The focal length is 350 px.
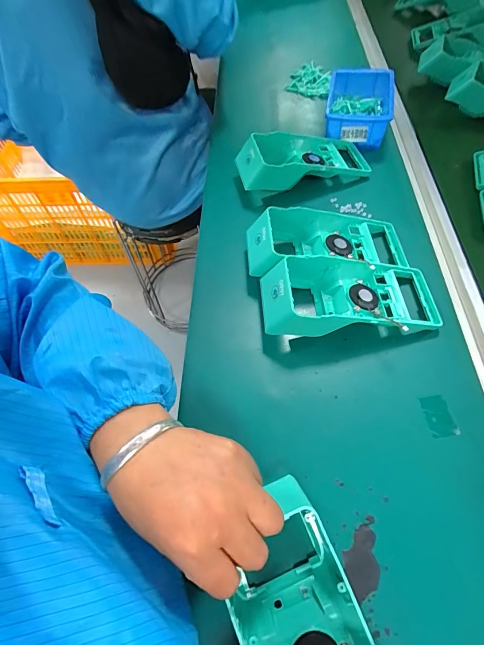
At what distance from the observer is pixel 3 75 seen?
1.923 feet

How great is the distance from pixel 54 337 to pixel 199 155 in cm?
56.6

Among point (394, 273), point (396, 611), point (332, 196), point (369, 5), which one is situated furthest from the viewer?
point (369, 5)

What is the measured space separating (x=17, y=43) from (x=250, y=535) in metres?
0.712

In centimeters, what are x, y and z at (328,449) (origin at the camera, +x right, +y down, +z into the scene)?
(8.0, 11.8, 32.8)

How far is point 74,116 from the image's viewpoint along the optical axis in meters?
0.638

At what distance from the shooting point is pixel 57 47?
49.0cm

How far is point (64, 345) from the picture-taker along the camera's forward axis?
0.270 meters

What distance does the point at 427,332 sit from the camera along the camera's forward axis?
0.386 m

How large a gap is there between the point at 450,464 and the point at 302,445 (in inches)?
5.10

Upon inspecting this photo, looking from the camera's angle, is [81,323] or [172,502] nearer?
[172,502]

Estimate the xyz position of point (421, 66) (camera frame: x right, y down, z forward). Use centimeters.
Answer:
(33.0, -46.9, 64.7)

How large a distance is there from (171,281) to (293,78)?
0.782 metres

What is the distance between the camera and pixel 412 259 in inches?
17.29

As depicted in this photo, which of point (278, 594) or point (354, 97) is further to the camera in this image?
point (354, 97)

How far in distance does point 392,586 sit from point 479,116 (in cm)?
67.8

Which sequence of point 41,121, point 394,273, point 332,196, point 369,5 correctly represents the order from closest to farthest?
point 394,273
point 332,196
point 41,121
point 369,5

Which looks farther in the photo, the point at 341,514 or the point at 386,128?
the point at 386,128

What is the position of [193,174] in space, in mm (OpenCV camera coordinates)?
(-99, -305, 724)

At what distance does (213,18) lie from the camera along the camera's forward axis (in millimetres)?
501

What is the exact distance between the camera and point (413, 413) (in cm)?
34.1

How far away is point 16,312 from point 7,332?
0.056ft

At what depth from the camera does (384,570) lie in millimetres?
278
